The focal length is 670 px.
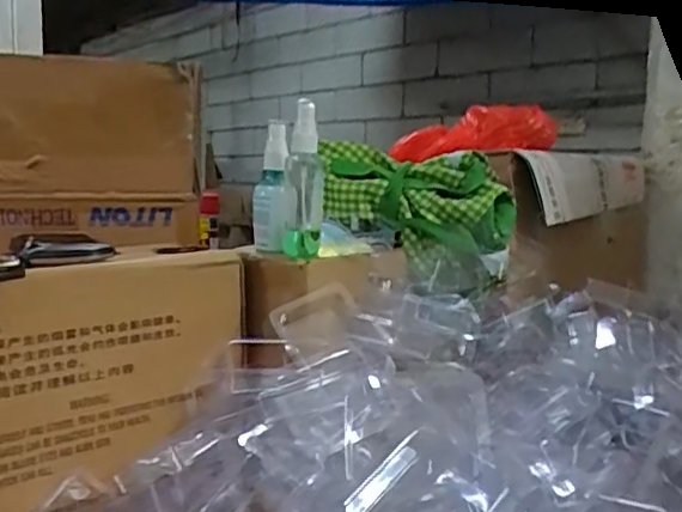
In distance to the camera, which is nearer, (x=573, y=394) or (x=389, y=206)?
(x=573, y=394)

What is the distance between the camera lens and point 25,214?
0.74 meters

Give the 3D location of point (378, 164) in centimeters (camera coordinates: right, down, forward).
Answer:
(4.0, -9.8, 72.3)

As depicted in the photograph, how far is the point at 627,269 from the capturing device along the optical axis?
38.25 inches

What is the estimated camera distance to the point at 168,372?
56.6 cm

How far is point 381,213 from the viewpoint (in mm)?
704

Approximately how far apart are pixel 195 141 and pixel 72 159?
14.0 centimetres

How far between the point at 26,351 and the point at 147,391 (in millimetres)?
105

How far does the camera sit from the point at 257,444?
508 millimetres

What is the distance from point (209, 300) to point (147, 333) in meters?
0.06

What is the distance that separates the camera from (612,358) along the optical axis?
2.126 ft

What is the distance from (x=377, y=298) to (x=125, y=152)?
39.1cm

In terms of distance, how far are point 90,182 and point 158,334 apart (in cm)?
34.2

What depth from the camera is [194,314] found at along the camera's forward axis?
1.868 ft

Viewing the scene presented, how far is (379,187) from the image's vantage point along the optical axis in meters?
0.70

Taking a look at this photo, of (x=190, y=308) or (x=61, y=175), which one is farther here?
(x=61, y=175)

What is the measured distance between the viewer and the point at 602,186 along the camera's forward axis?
0.84 metres

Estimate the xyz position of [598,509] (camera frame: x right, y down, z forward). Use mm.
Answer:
(172, 168, 448)

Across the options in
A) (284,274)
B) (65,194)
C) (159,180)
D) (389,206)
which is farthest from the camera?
(159,180)

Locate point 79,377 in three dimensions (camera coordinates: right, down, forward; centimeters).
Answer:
(-20.2, 9.4, 52.1)

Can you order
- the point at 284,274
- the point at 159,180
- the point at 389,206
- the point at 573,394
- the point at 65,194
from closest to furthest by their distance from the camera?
the point at 573,394 → the point at 284,274 → the point at 389,206 → the point at 65,194 → the point at 159,180

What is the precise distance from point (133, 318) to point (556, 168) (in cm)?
50.8
